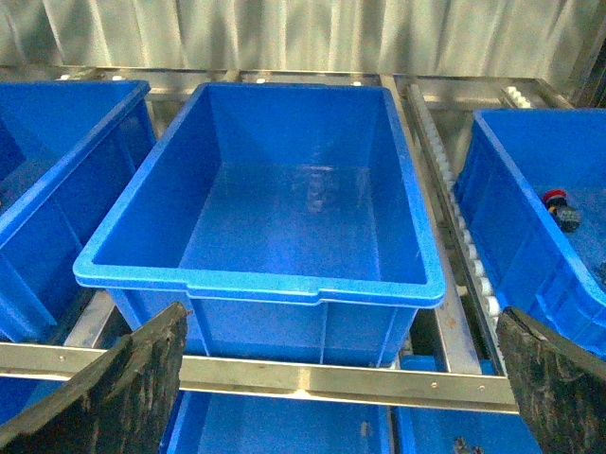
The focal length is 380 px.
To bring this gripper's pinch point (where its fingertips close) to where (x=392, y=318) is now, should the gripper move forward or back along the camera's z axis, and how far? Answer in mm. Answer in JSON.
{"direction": "forward", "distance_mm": 280}

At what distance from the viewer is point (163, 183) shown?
1.715 feet

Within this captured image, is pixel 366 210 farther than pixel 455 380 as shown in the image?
Yes

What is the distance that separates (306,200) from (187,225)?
226mm

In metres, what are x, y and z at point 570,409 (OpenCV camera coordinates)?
(0.053, 0.035, 0.075)

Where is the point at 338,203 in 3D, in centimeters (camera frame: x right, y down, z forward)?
(6.4, -5.3, 70.6)

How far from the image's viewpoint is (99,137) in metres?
0.56

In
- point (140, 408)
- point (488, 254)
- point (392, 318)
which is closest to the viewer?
point (140, 408)

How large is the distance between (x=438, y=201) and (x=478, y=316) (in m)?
0.24

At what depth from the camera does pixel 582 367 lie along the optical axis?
0.245 feet

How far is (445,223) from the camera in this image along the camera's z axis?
25.70 inches

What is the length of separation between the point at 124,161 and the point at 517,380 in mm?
680

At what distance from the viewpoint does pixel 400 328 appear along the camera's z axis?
40.4 cm

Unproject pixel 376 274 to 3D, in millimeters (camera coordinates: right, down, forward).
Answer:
(111, 66, 582)

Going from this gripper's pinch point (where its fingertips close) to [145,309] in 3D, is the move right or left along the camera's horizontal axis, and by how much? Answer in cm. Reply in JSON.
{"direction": "left", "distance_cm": 18.1}

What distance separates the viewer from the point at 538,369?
83 millimetres

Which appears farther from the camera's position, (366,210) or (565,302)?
(366,210)

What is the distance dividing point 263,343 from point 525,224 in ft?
1.18

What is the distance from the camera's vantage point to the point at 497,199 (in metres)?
0.56

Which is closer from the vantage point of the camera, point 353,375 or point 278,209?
point 353,375

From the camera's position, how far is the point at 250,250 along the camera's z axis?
60.8cm

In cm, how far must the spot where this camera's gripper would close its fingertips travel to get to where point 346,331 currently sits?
32.2

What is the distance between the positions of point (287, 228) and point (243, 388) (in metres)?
0.29

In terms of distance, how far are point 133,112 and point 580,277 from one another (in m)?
0.71

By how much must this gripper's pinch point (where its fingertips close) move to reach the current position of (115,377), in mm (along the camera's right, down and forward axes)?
(-46, 7, -28)

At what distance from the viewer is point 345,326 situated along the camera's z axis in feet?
1.33

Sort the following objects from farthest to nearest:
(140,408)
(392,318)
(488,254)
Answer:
1. (488,254)
2. (392,318)
3. (140,408)
